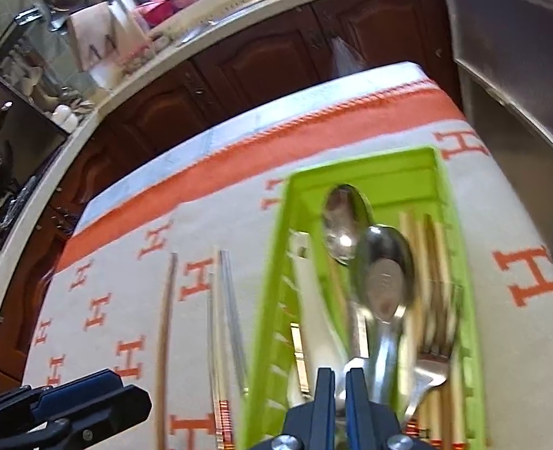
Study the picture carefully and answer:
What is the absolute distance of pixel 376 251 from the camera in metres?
0.195

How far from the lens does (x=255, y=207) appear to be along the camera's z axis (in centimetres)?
33.5

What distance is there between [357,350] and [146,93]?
39.95 inches

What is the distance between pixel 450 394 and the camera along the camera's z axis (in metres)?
0.143

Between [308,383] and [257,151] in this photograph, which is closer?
[308,383]

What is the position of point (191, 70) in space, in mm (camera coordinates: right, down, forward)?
(-266, -464, 907)

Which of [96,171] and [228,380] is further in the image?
[96,171]

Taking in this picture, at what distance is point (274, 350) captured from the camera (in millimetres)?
184

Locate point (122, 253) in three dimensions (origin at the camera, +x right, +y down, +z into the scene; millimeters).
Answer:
(-207, 29, 415)

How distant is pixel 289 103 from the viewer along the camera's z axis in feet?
1.566

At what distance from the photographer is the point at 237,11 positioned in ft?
3.520

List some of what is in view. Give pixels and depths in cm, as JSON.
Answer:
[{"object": "lime green plastic tray", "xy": [471, 307], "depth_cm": 13.3}, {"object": "steel fork", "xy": [438, 345], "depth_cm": 15.5}]

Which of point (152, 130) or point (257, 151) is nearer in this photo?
point (257, 151)

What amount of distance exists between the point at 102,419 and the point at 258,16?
95.0 cm

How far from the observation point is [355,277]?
20.1cm

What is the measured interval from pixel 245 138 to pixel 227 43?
22.97 inches

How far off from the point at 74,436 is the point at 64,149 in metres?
0.924

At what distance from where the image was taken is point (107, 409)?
12.5cm
